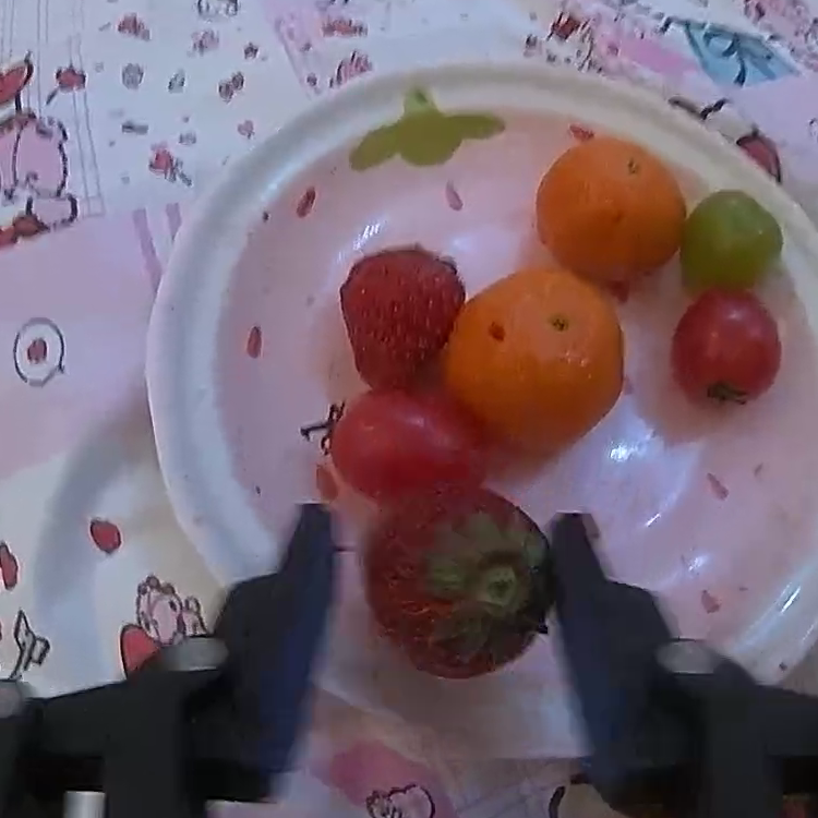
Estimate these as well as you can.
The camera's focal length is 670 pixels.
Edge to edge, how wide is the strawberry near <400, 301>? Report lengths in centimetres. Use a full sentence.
To grasp the strawberry near <400, 301>, the gripper must open about 3.0 cm.
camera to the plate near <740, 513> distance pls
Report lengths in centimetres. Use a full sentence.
Relative to the camera, the plate near <740, 513> sits at a depth of 17.0 cm.
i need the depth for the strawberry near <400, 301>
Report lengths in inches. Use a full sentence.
The z-distance from the camera to the strawberry near <400, 301> is 6.3 in.
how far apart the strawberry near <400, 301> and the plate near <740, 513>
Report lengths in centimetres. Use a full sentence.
The distance of the strawberry near <400, 301> from the plate near <740, 513> is about 10.9 cm.
